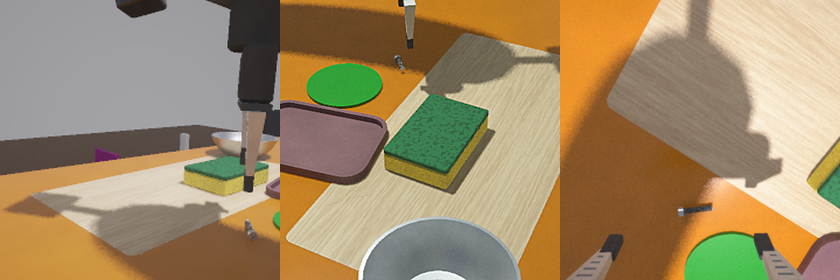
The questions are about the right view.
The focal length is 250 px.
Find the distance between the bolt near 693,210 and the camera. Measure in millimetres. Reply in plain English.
The camera sees the bolt near 693,210 at a depth of 231 mm.
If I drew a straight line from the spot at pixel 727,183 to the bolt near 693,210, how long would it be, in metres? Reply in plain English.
The distance from the spot at pixel 727,183 to the bolt near 693,210 is 0.04 m.
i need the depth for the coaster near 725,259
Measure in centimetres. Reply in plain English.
The depth of the coaster near 725,259 is 24 cm.
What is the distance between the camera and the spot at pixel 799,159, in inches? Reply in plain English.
The estimated depth of the spot at pixel 799,159 from the camera is 9 in.
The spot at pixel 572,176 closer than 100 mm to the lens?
nope
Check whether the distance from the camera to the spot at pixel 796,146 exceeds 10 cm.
yep
